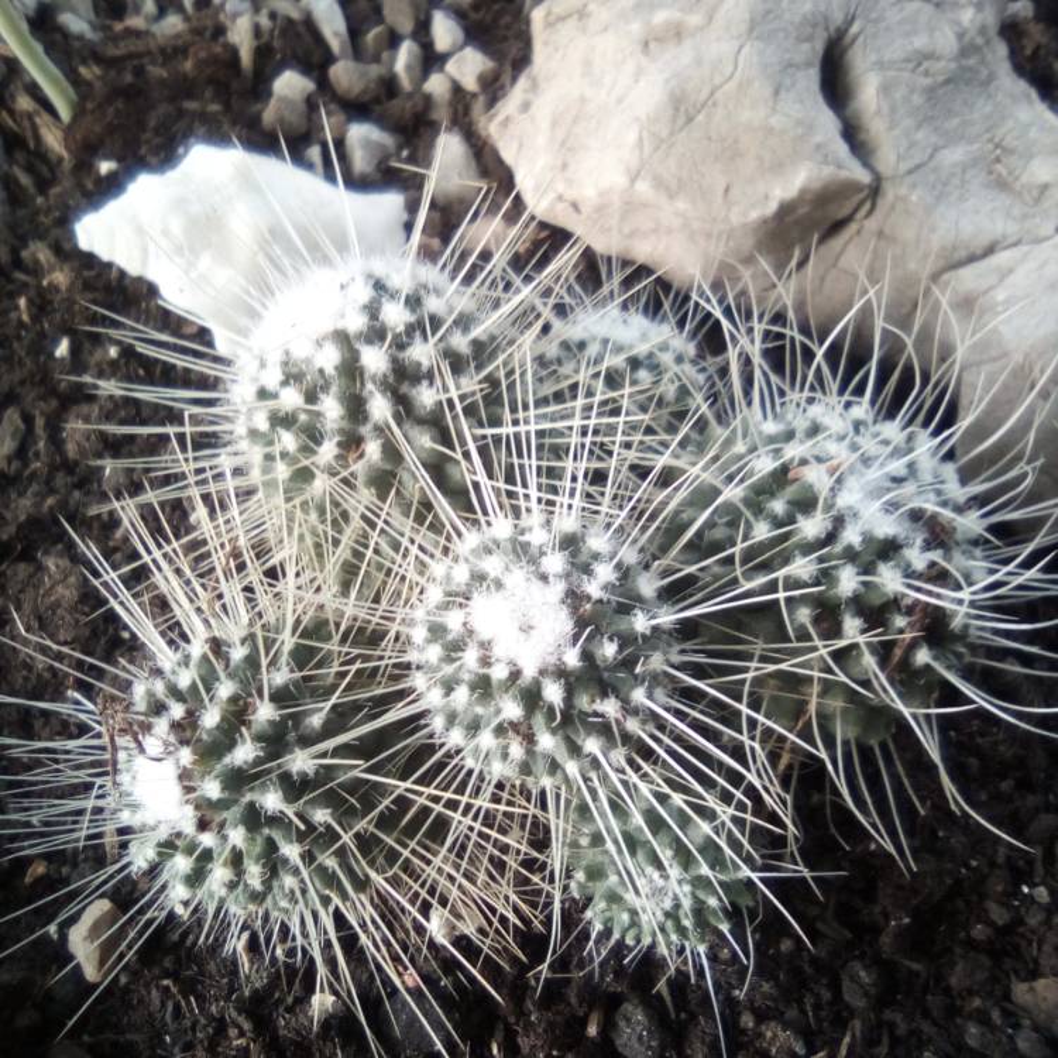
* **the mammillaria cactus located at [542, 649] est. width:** 4.5 cm
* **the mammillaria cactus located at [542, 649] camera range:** 25.5 cm
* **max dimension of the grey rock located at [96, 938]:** 1.7 cm
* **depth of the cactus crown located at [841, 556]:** 27.6 cm
